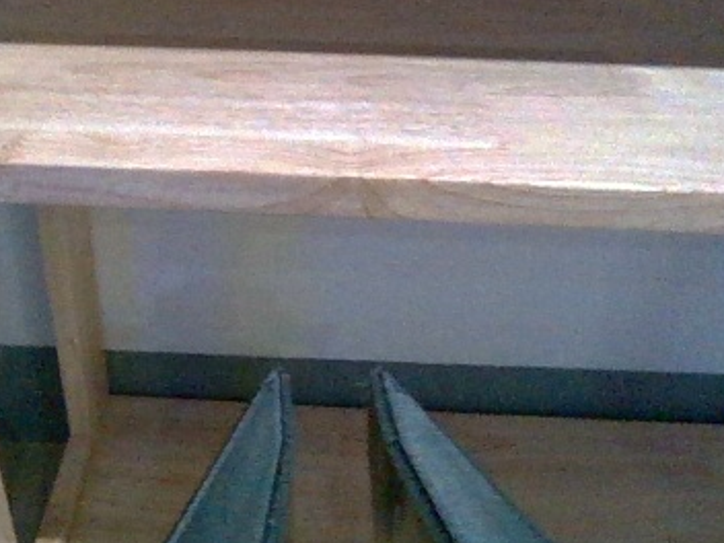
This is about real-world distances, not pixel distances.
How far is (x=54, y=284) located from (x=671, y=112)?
456 millimetres

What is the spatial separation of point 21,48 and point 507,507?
0.330 m

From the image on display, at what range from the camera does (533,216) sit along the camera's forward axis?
28.1 cm

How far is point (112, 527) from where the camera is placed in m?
0.625

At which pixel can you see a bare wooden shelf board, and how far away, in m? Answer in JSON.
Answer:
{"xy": [420, 138], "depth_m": 0.294}

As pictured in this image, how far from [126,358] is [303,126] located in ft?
1.580

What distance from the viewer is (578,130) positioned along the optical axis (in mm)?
311

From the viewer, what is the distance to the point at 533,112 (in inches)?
12.71

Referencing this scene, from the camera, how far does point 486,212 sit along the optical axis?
0.914 feet

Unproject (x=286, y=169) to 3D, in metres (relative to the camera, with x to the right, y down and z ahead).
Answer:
(-0.025, -0.034, 0.268)

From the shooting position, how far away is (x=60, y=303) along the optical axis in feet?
2.033

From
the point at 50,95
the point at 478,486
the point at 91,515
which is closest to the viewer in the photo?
the point at 478,486

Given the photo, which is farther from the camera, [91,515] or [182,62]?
[91,515]

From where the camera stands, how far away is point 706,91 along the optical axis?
1.165 feet

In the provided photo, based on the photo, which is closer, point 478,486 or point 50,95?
point 478,486

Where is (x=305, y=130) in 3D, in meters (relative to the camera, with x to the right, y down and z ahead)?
(-0.021, -0.051, 0.294)

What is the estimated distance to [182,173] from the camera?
0.264 m

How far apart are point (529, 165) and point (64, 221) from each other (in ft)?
1.325
